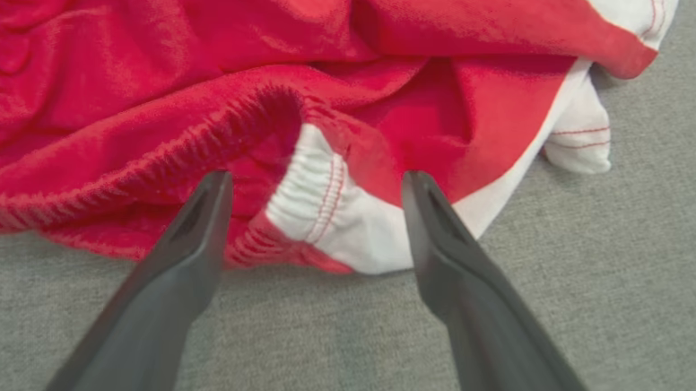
Input: From where the camera sits, does pixel (148, 348) lie nearer than the garment located at (232, 13)?
A. No
B. Yes
Output: B. Yes
Input: what is distance of pixel (558, 301) to the camera
A. 16in
B. 25in
C. 7in
D. 10in
Output: C. 7in
Input: As seen in the photo, which lies farther from the camera: pixel (315, 247) or pixel (575, 341)?
A. pixel (315, 247)
B. pixel (575, 341)
Output: B. pixel (575, 341)
